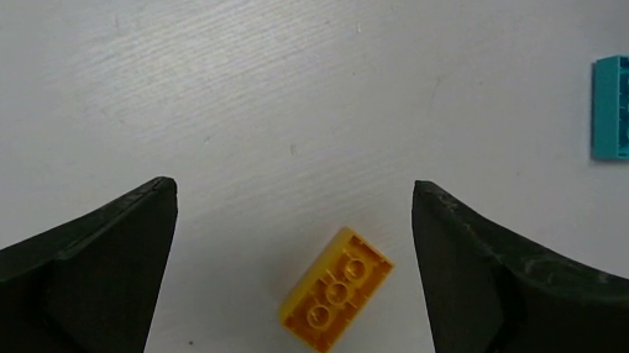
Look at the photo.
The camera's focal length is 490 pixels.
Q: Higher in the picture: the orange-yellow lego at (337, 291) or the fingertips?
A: The fingertips
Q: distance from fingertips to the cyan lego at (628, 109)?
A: About 25.2 centimeters
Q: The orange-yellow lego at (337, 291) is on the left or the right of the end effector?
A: Right
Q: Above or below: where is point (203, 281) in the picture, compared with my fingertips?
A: Below
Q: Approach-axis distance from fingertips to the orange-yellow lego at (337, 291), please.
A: About 2.1 centimeters
